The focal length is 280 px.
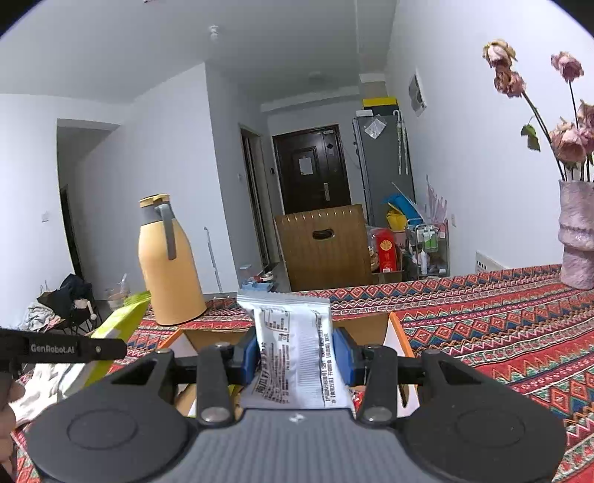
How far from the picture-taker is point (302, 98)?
393.8cm

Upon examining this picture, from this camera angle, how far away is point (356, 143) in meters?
2.815

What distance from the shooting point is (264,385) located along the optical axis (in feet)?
0.342

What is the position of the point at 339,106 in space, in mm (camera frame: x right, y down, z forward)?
(702, -2746, 4081)

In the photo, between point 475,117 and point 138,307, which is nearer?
point 138,307

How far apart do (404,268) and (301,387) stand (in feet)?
6.856

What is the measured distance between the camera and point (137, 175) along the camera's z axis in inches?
108.64

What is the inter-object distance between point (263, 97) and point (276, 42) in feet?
5.512

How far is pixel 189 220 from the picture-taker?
2817mm

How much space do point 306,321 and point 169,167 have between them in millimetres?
3141

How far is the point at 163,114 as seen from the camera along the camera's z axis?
251.0cm

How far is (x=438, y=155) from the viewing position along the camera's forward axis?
170.4 centimetres

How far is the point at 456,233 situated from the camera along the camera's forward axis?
1.615 m

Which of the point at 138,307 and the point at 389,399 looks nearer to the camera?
the point at 389,399

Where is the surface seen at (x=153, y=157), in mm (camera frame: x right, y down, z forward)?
(-1646, -1263, 2667)

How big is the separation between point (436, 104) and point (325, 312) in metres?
1.965

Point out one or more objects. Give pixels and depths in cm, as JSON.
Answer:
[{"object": "silver-white snack packet", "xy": [297, 345], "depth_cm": 11.5}]

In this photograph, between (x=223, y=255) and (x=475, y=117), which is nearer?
(x=475, y=117)
